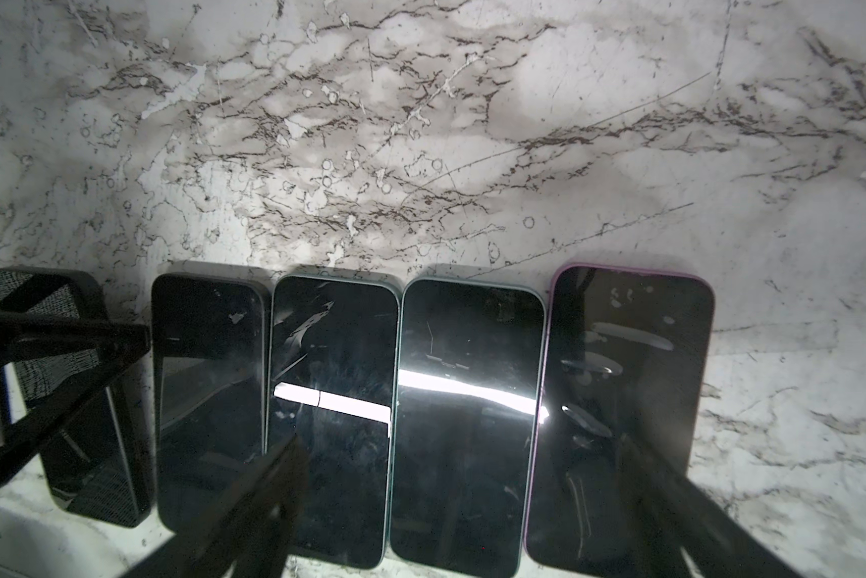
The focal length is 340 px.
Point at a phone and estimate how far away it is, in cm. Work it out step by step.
Position in the image: (471, 336)
Edges: (395, 421), (531, 435)
Size in pixels = √((531 - 395)² + (435 - 421)²) = 137 px
Physical size ≈ 7.1 cm
Depth = focal length · physical size / size in pixels = 340 · 7.1 / 137 = 17.6 cm
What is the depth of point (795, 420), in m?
0.159
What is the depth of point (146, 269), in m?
0.200
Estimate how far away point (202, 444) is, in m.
0.196
